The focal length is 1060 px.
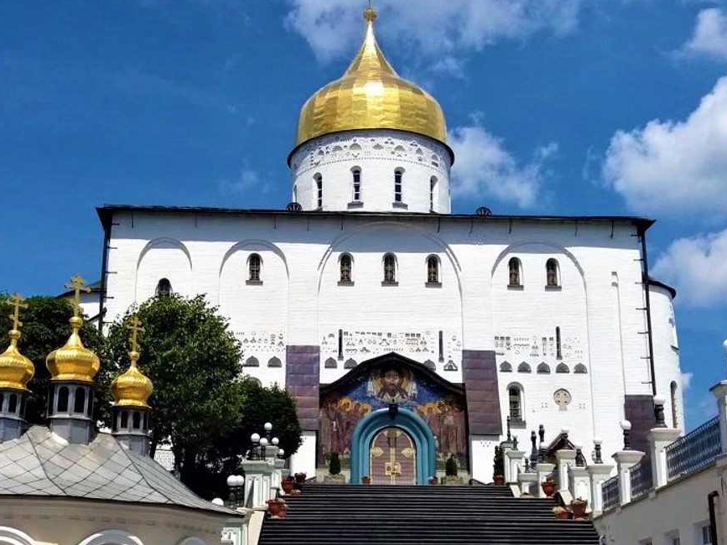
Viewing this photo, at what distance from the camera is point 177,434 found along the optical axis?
107 ft

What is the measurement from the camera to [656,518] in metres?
19.2

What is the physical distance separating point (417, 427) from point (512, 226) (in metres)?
10.0

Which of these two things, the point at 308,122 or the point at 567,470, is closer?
the point at 567,470

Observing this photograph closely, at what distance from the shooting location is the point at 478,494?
27035 mm

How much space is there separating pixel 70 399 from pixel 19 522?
10.9 ft

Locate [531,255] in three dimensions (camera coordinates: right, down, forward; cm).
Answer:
(699, -72, 4415)

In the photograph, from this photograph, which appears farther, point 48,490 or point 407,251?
point 407,251

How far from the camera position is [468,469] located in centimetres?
3929

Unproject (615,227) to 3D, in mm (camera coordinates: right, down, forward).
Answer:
(10542, -1879, 44391)

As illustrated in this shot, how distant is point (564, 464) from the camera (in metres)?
27.0

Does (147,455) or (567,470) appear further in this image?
(567,470)

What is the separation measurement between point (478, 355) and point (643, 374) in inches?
266

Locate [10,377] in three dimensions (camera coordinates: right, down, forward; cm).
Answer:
(-608, 181, 1829)

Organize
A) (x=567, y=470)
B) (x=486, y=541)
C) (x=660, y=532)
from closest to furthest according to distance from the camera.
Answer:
1. (x=660, y=532)
2. (x=486, y=541)
3. (x=567, y=470)

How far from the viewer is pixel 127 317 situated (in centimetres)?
3471

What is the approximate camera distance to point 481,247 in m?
44.0

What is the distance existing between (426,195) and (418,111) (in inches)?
162

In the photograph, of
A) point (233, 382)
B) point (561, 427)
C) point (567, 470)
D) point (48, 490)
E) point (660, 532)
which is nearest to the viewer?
point (48, 490)

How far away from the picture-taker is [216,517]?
16.7 metres

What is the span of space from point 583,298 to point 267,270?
12952 mm

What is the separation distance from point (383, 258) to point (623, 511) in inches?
926

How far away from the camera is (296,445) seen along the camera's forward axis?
37405 mm
